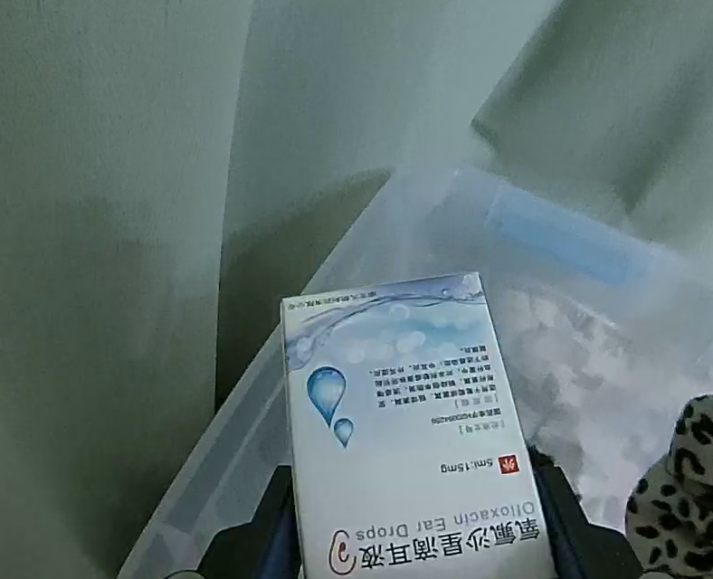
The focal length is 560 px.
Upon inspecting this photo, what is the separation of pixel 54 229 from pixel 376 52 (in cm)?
16.8

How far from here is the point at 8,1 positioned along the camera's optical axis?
11.1 centimetres

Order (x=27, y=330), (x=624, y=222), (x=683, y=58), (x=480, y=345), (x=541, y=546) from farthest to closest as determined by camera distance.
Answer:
(x=624, y=222), (x=683, y=58), (x=27, y=330), (x=480, y=345), (x=541, y=546)

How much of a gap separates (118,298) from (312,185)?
0.13 meters

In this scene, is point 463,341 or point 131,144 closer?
point 463,341

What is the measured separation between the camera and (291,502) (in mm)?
103

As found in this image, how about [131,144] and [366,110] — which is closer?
[131,144]

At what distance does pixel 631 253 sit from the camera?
0.706 feet

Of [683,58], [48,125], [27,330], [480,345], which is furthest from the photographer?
[683,58]

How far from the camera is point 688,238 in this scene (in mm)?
313

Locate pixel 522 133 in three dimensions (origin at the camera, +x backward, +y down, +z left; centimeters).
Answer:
(-35.6, -10.7, -11.0)

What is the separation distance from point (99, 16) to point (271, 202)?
0.17 meters

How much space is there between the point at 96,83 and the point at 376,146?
16.9cm

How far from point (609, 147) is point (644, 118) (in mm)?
34

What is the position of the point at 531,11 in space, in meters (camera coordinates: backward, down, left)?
(-0.263, -0.152, -0.089)

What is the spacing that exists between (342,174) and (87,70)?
0.17 m

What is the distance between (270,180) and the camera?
30.4cm

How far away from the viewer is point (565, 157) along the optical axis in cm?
34.5

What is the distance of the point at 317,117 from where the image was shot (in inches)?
11.01

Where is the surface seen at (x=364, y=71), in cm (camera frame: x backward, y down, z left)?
(-26.2, -10.8, -0.2)

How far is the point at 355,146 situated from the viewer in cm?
29.5

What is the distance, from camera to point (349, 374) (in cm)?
11.2

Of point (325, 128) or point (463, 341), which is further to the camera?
point (325, 128)
